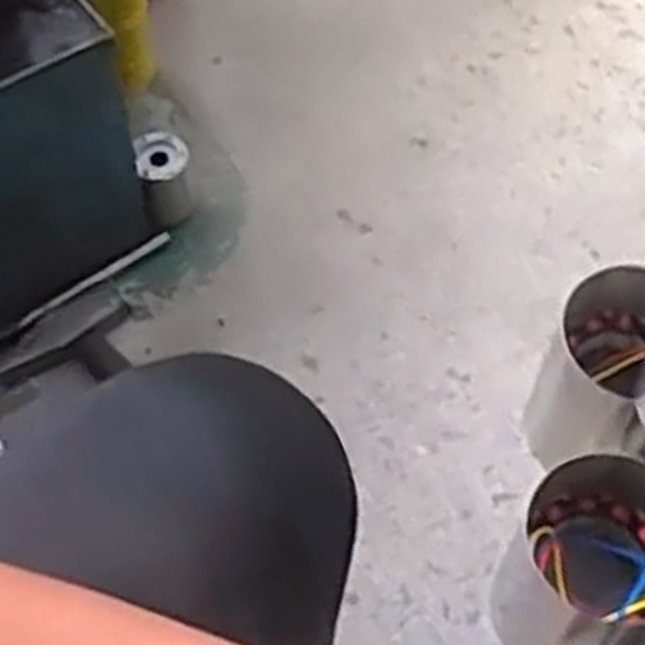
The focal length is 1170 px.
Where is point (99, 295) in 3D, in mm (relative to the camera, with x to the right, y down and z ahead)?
(-194, -23, 1025)

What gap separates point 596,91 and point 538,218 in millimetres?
173

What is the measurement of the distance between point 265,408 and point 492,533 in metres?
0.50

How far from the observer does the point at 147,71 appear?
1148mm

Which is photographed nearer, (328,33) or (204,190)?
(204,190)

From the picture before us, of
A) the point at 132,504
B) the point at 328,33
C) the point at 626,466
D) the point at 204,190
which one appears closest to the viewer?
the point at 132,504

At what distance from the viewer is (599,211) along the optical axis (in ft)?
3.60

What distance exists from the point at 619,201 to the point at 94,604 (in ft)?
2.71

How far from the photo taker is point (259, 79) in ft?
3.83

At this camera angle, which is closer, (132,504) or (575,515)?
(132,504)

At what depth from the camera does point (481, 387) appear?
1.00 metres

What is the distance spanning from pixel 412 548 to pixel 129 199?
0.38 meters

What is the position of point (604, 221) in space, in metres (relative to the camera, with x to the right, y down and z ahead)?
(0.266, -0.095, 1.099)

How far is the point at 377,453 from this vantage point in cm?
96.9

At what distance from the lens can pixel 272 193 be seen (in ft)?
3.62

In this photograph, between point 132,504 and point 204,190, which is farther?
point 204,190

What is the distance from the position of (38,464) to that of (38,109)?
0.46m

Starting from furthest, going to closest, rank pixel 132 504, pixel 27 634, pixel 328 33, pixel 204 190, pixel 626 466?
pixel 328 33, pixel 204 190, pixel 626 466, pixel 132 504, pixel 27 634

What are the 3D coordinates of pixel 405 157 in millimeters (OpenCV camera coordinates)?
(80, -160, 1134)

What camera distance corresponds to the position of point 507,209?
3.611 ft

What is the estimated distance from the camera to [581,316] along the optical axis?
92.3 centimetres

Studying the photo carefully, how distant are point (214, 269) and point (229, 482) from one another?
22.89 inches

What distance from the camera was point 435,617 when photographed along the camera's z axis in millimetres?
919
